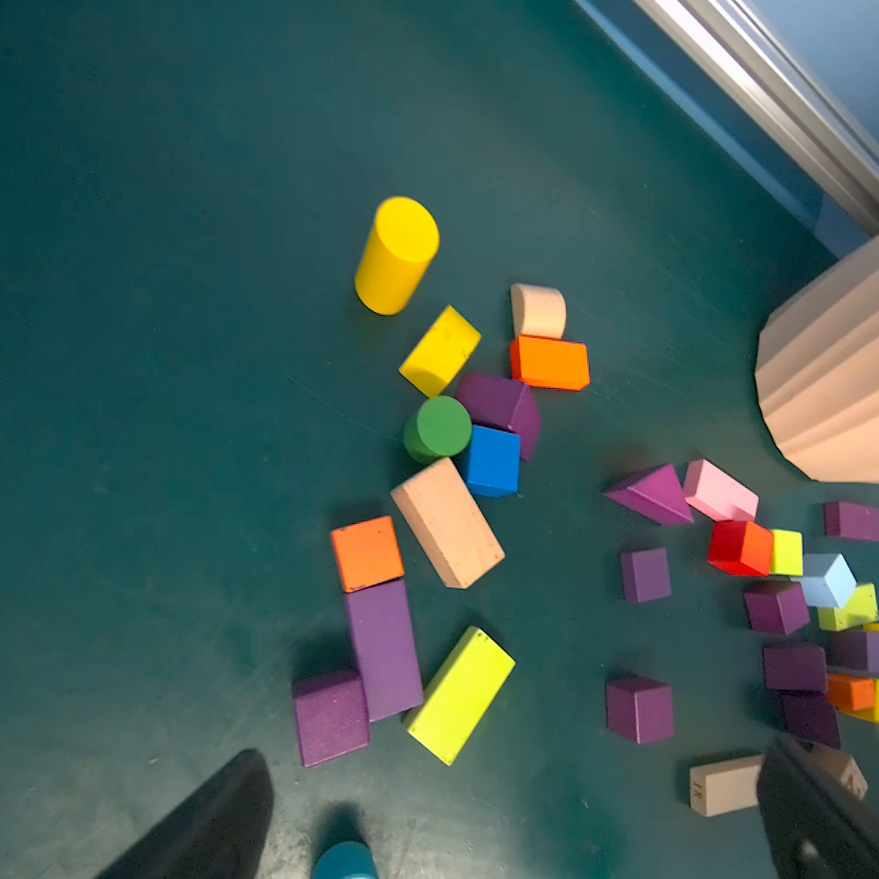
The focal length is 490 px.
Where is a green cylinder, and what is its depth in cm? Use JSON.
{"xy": [440, 425], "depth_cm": 25.5}
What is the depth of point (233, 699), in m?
0.23
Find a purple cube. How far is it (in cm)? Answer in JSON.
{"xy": [640, 697], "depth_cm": 29.1}
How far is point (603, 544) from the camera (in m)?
0.33
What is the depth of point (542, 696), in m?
0.30
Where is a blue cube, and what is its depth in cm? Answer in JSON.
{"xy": [494, 453], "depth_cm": 26.7}
